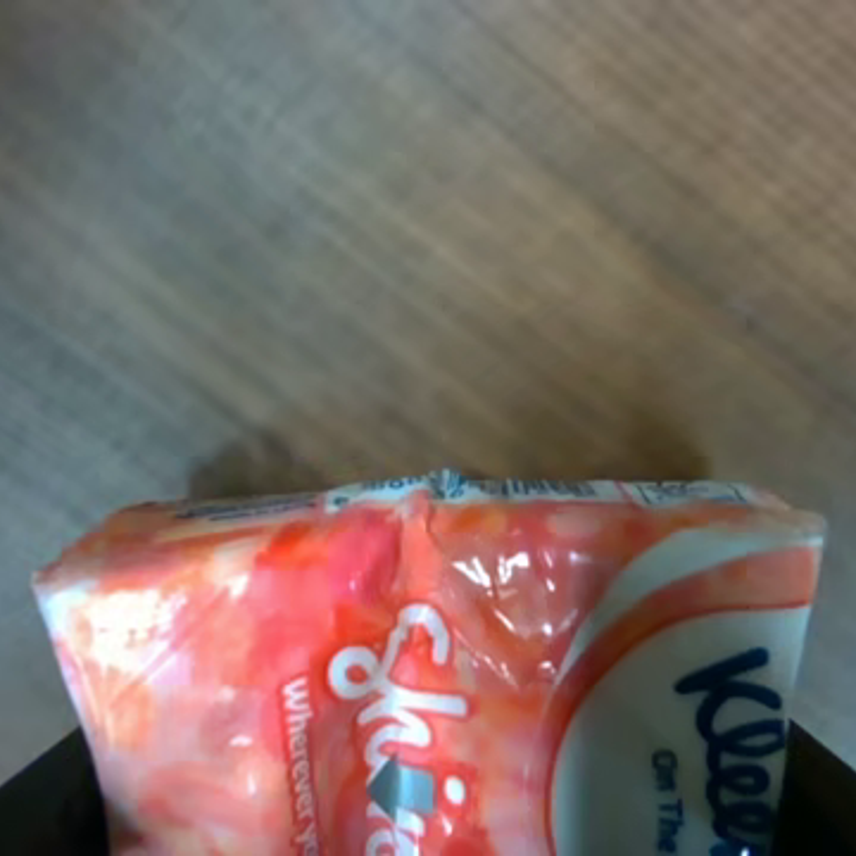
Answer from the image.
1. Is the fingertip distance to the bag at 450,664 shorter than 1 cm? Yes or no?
no
